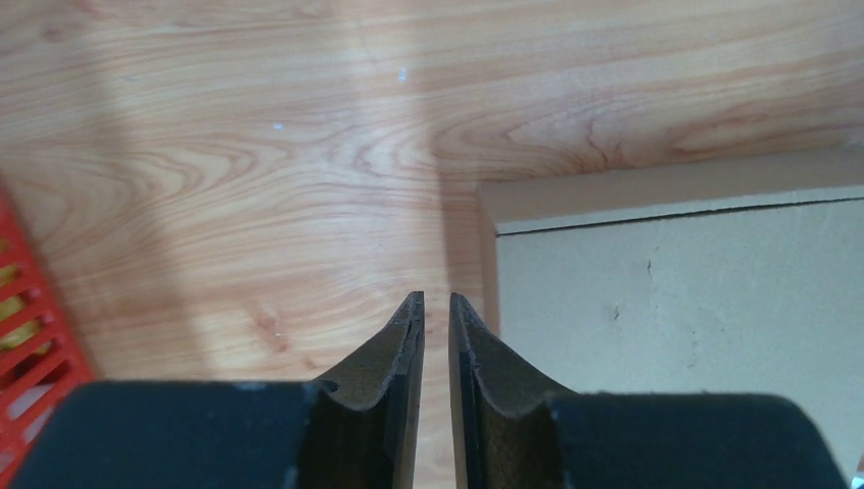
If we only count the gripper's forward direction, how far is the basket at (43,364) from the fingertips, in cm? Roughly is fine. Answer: 1
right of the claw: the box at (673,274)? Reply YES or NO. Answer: YES
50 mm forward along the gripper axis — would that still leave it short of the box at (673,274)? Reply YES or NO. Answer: NO
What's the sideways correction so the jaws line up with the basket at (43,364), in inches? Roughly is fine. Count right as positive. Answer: -8
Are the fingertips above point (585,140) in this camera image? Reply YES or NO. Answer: NO
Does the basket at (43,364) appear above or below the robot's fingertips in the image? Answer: below
